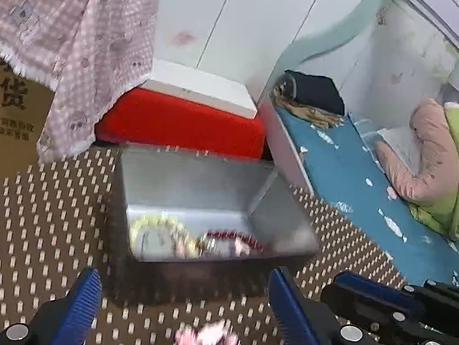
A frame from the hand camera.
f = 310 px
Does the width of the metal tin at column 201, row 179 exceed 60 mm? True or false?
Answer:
true
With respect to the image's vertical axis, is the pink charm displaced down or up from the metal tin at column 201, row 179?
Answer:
down
